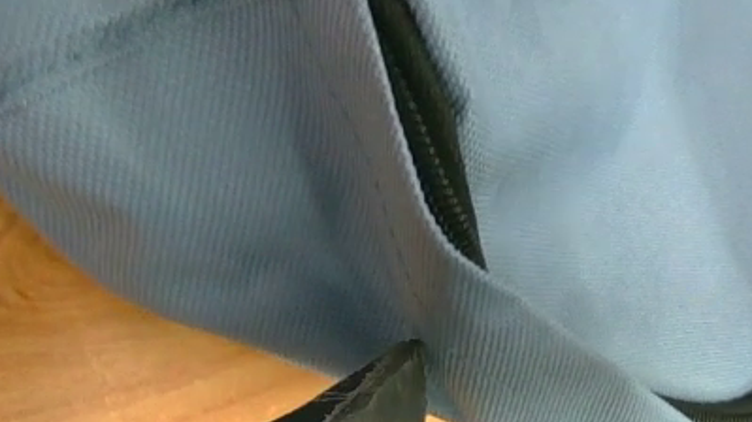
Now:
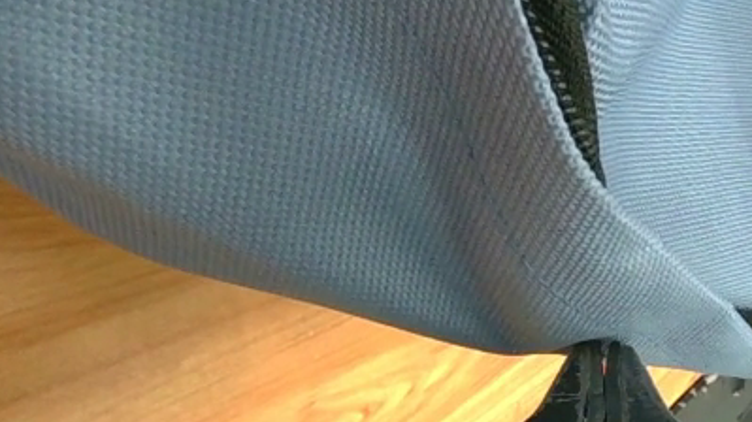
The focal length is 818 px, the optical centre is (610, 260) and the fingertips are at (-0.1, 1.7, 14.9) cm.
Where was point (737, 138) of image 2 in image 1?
[685, 248]
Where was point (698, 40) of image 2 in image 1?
[637, 157]
